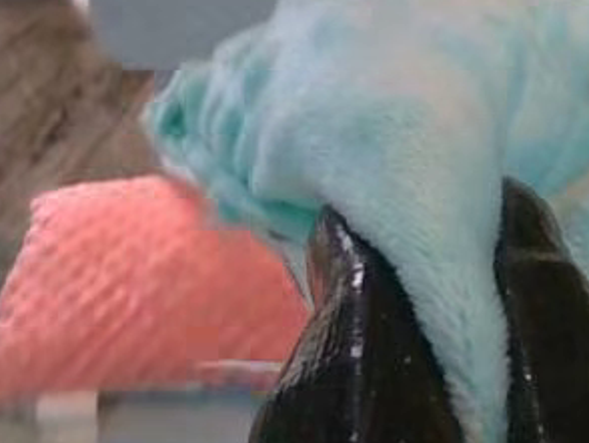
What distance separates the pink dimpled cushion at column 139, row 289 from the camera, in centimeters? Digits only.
68.5
